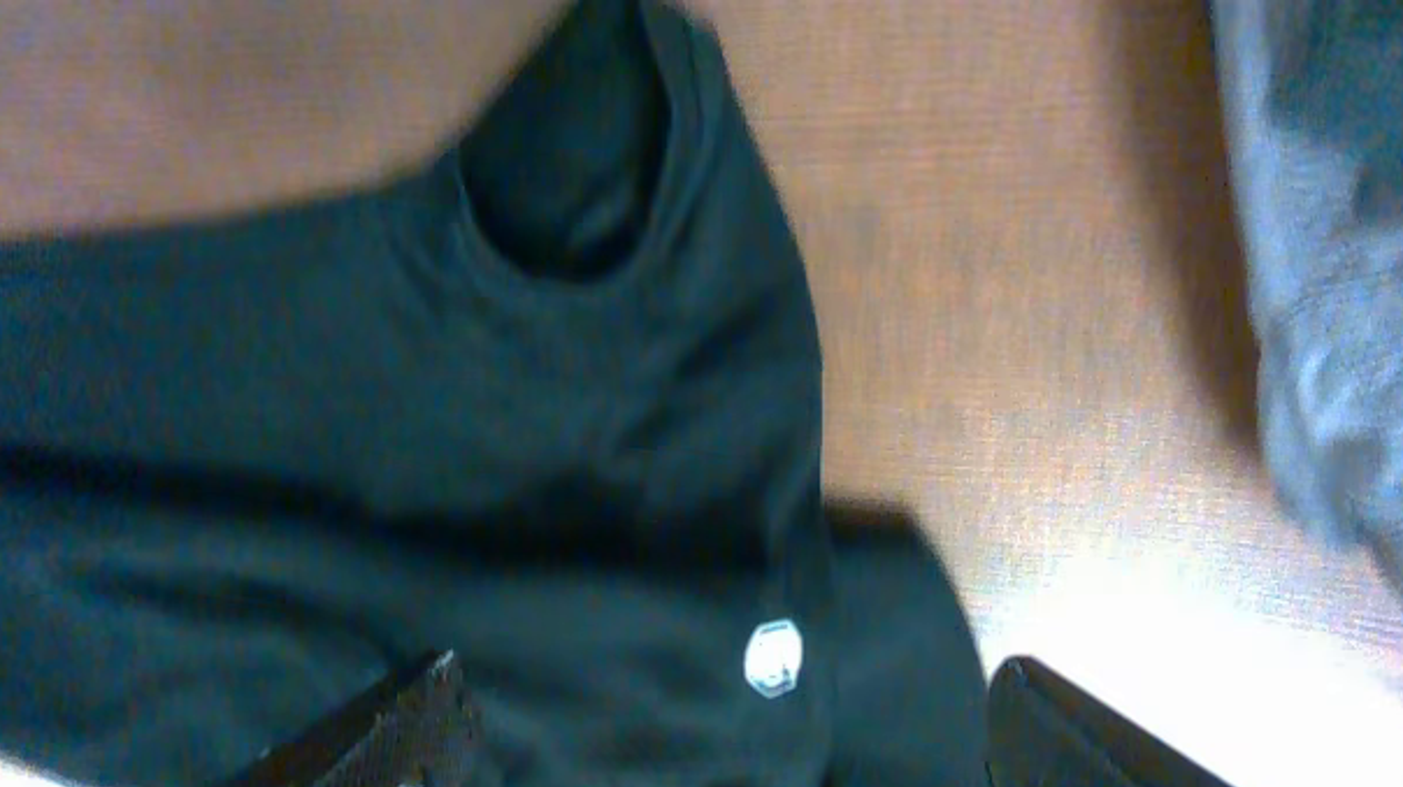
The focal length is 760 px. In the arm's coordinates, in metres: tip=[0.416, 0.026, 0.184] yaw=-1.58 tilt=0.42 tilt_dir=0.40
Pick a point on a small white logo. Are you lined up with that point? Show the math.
Small white logo: at (774, 646)
Going straight down, the gripper lands at: (815, 484)
Gap right in the picture ≈ -0.014 m
Gap up in the picture ≈ -0.062 m
Picture right, in the arm's axes = (cos(yaw), sin(yaw)) = (cos(-1.58), sin(-1.58)) = (-0.009, -1.000)
Picture up, in the arm's axes = (-sin(yaw), cos(yaw)) = (1.000, -0.009)
Move = gap right × picture right + gap up × picture up = -0.014 × (-0.009, -1.000) + (-0.062) × (1.000, -0.009) = (-0.062, 0.015) m
Target = tip + move = (0.416, 0.026) + (-0.062, 0.015) = (0.354, 0.041) m
Distance to move = √((-0.062)² + 0.015²) = 0.064 m
Lined up (within 0.02 m)? 0.064 ≥ 0.02, so no
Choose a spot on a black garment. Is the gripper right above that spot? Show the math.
Black garment: at (403, 419)
Going straight down, the gripper lands at: (815, 484)
Gap right in the picture ≈ -0.172 m
Gap up in the picture ≈ 0.021 m
Picture right, in the arm's axes = (cos(yaw), sin(yaw)) = (cos(-1.58), sin(-1.58)) = (-0.009, -1.000)
Picture up, in the arm's axes = (-sin(yaw), cos(yaw)) = (1.000, -0.009)
Move = gap right × picture right + gap up × picture up = -0.172 × (-0.009, -1.000) + 0.021 × (1.000, -0.009) = (0.023, 0.172) m
Target = tip + move = (0.416, 0.026) + (0.023, 0.172) = (0.439, 0.198) m
Distance to move = √(0.023² + 0.172²) = 0.174 m
Lined up (within 0.02 m)? 0.174 ≥ 0.02, so no
